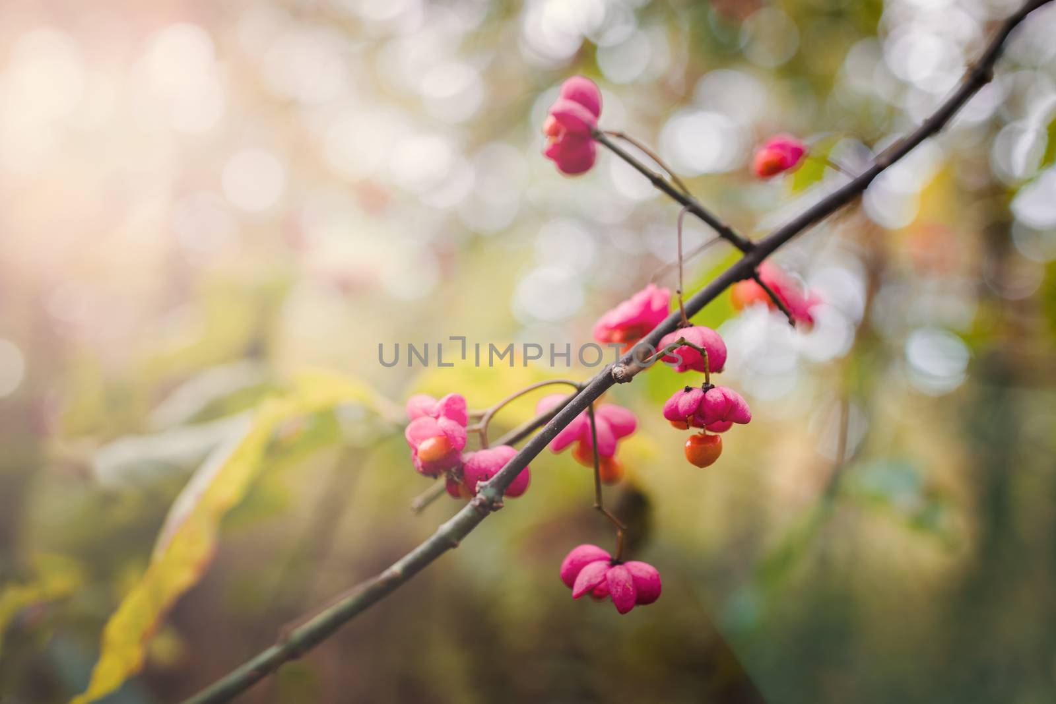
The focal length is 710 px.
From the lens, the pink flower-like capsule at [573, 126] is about 3.9 inches away.
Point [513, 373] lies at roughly 4.9 inches from the camera.
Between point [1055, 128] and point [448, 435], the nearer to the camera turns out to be point [448, 435].
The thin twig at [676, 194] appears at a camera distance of 3.7 inches.
